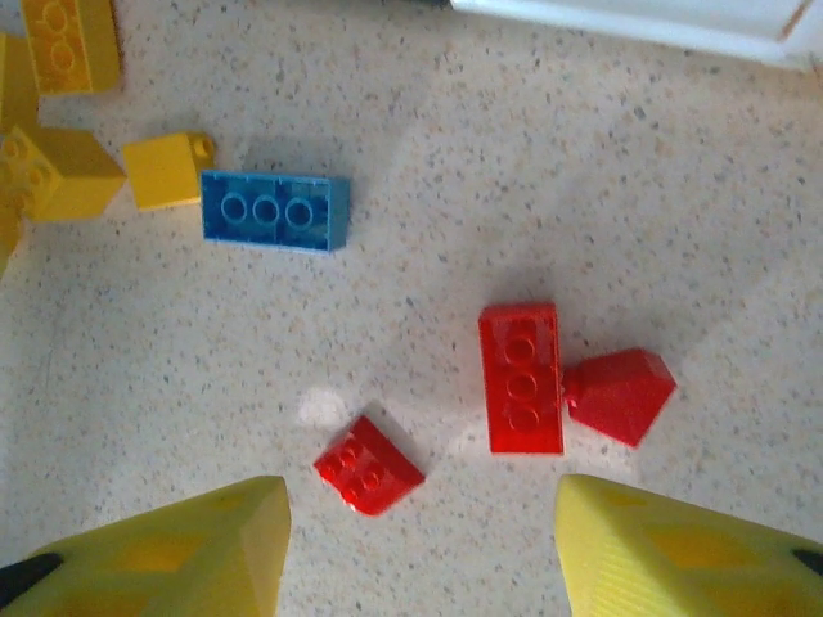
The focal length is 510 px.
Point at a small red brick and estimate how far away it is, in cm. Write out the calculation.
Position in the image: (369, 465)
Opposite edges: (336, 440), (397, 501)
Size in the image = √((397 − 336)² + (501 − 440)²) = 86 px
Physical size ≈ 4.5 cm
Distance from the camera = focal length × physical size / size in the image = 510 × 4.5 / 86 = 26.7 cm
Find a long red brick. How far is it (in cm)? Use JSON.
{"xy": [522, 377], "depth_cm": 21.3}
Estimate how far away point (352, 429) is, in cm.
25.0
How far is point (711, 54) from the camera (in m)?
0.184
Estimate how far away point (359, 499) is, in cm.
25.2
